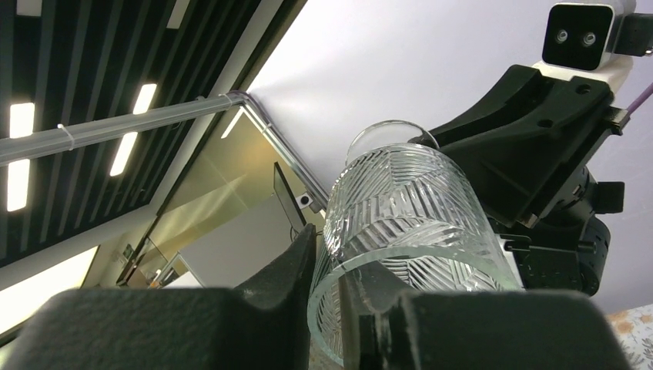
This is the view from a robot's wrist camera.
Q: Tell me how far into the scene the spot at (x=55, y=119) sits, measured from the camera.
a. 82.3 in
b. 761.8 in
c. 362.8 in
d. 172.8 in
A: a
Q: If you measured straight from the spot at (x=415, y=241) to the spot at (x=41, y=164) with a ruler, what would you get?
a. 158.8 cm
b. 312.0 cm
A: b
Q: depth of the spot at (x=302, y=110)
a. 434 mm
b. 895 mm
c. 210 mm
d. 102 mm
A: b
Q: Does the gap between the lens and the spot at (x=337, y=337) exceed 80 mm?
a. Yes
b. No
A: a
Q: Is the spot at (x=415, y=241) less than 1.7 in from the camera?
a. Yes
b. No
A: b
